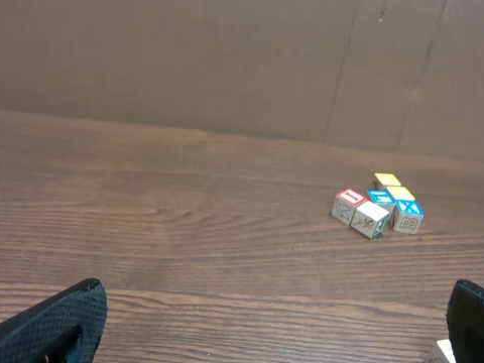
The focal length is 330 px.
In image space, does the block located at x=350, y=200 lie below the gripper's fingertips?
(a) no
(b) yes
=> a
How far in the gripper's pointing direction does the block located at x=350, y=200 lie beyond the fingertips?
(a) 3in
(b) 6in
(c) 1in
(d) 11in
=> d
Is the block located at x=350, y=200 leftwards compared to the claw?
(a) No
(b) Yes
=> a
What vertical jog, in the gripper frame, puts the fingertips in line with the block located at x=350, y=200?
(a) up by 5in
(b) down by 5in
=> b
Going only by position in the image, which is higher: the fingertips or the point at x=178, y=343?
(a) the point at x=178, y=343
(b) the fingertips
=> b
